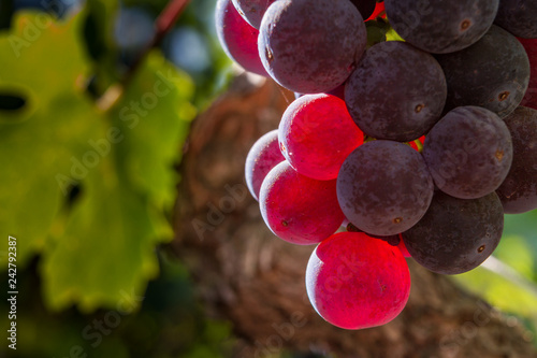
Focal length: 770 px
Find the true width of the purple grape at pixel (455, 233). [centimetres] I'd say 1.7cm.
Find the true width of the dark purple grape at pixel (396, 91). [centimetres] I'd say 1.7cm.
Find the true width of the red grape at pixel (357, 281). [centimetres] I'd say 1.9cm.
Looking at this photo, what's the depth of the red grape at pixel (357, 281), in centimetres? It's 13.4cm away.
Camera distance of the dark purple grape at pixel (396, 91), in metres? The dark purple grape at pixel (396, 91) sits about 0.125m away.
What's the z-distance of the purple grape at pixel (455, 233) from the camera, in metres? Somewhere near 0.130m.
